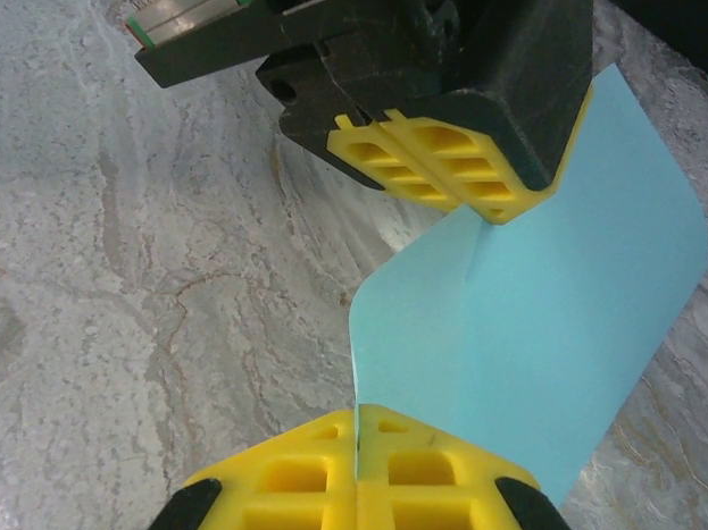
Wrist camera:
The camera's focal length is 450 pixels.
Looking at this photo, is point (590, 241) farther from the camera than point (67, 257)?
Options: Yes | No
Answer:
Yes
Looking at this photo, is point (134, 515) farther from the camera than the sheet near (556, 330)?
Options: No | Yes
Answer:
No
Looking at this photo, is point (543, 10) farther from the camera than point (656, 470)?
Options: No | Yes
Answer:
No
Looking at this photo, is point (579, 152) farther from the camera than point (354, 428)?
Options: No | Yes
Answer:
Yes
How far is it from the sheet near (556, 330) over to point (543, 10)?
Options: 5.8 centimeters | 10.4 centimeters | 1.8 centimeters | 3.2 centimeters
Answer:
10.4 centimeters
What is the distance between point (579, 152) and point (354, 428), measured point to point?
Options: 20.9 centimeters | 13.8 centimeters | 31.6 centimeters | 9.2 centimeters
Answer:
13.8 centimeters
